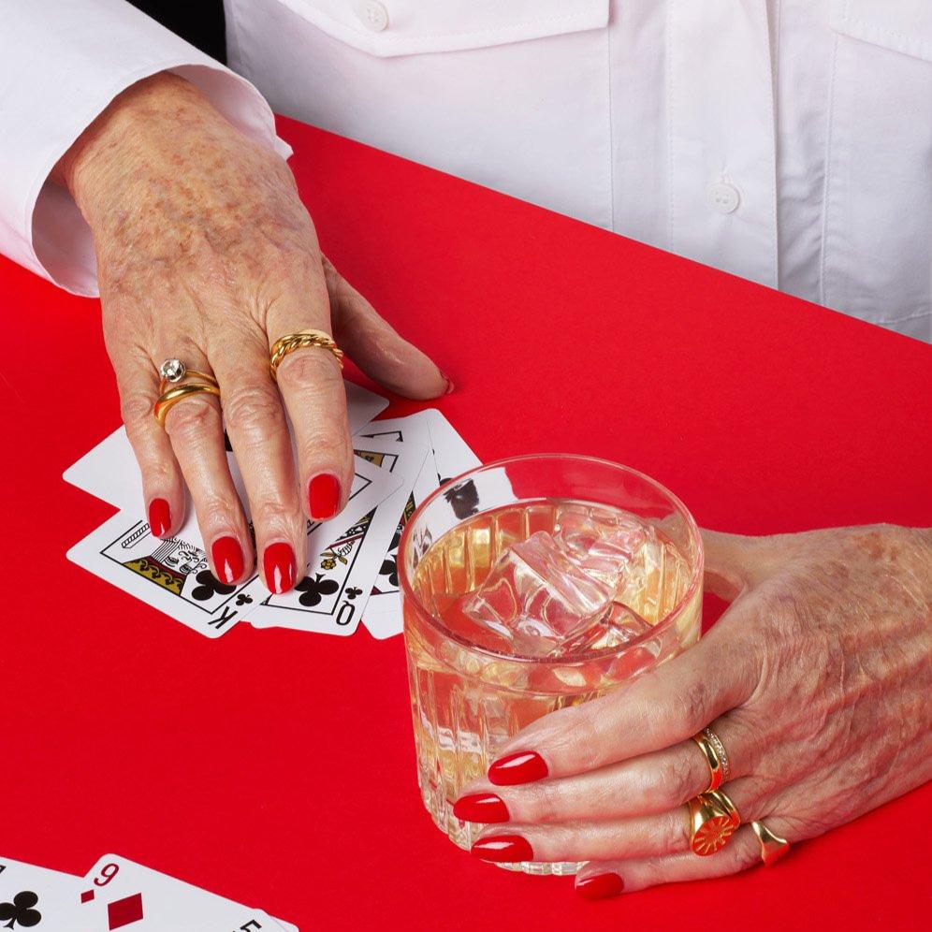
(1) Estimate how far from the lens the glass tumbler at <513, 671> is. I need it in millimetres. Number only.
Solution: 442
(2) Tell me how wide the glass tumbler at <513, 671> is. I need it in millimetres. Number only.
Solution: 97
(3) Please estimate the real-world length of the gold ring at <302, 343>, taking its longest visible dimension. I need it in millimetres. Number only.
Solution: 20
